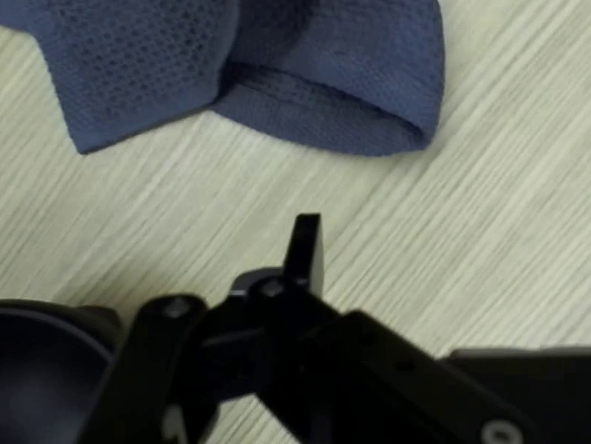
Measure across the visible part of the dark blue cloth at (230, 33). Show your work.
Actual size: about 19.3 cm
Endpoints: (26, 33), (443, 33)
Size in pixels = 443 - 26 = 417 px
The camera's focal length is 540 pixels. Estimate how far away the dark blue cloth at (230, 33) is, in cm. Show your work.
Distance from the camera = focal length * actual size / size in pixels = 540 * 19.3 / 417 = 25.0 cm
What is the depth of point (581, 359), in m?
0.090
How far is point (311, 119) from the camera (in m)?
0.255
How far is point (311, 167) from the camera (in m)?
0.260
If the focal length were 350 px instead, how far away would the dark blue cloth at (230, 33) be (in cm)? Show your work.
Distance from the camera = focal length * actual size / size in pixels = 350 * 19.3 / 417 = 16.2 cm
